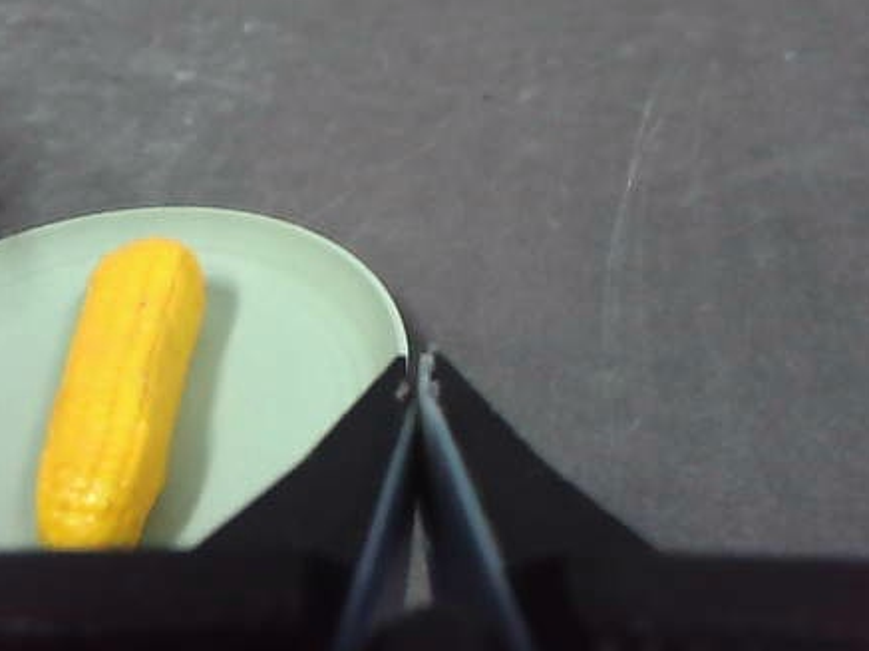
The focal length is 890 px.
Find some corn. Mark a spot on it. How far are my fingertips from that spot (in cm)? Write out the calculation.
Where the fingertips would meet: pixel (419, 377), depth ≈ 13.4 cm
Corn: pixel (106, 456), depth ≈ 25.2 cm
Forward = object depth − fingertip depth = 25.2 − 13.4 = 11.8 cm
Right of the fingertips ≈ -8.8 cm
Down from the fingertips ≈ 4.5 cm
Total distance = √(forward² + right² + down²) = √(11.8² + (-8.8)² + 4.5²) = 15.4 cm
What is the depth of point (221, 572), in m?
0.06
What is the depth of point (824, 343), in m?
0.34
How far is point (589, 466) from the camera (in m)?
0.29
